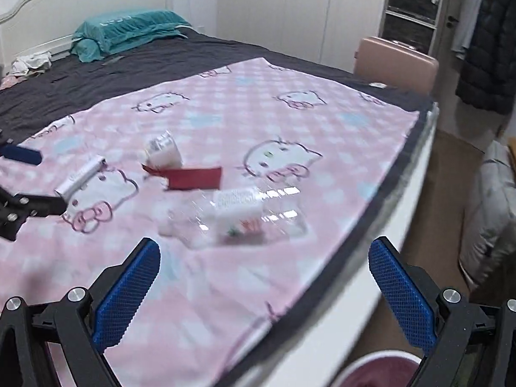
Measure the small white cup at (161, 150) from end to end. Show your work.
Actual size ≈ 6.3 cm
Edges: (161, 134), (163, 169)
Size in pixels = √((163 − 161)² + (169 − 134)²) = 35 px
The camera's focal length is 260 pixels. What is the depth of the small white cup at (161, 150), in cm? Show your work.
Depth = focal length × actual size / size in pixels = 260 × 6.3 / 35 = 46.8 cm
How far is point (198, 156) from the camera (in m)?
0.50
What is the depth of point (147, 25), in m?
1.38
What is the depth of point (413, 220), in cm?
106.7
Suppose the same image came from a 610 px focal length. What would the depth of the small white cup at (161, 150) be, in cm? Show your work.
Depth = focal length × actual size / size in pixels = 610 × 6.3 / 35 = 109.8 cm
